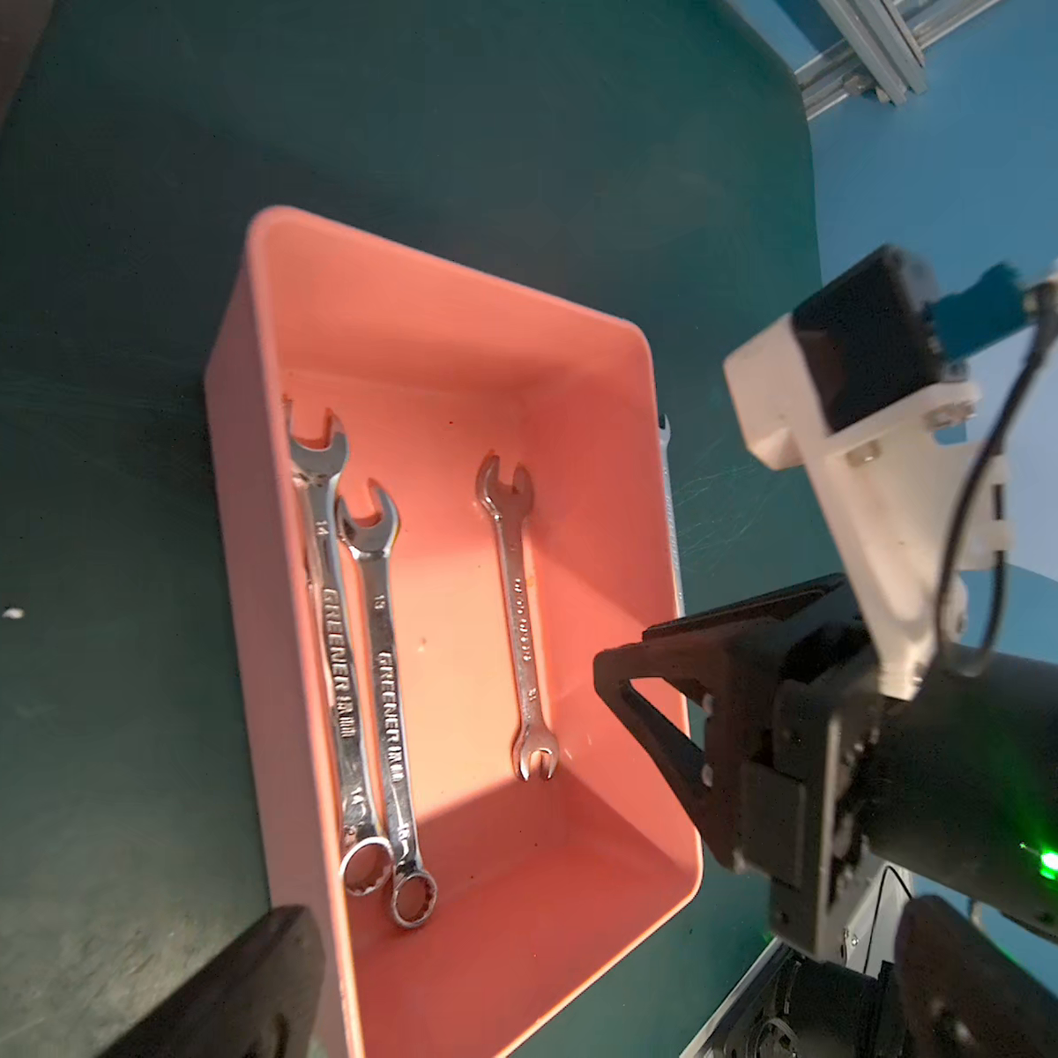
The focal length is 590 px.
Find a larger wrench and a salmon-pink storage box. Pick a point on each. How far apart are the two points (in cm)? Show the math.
Larger wrench: pixel (319, 465), depth ≈ 22.3 cm
Salmon-pink storage box: pixel (455, 365), depth ≈ 25.0 cm
Difference across the image ≈ 6.1 cm
Depth difference = 25.0 − 22.3 = 2.7 cm
Straight-line distance = √(difference across the image² + depth difference²) = √(6.1² + 2.7²) = 6.7 cm
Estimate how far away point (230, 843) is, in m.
0.202
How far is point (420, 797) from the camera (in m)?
0.253
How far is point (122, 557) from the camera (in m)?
0.185
